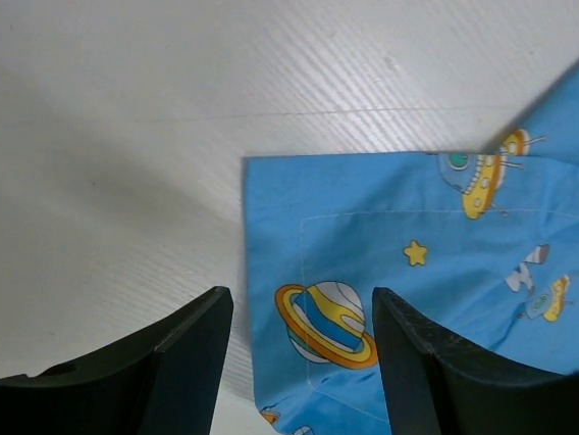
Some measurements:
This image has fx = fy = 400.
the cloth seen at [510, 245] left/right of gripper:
Right
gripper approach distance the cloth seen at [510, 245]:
5 cm
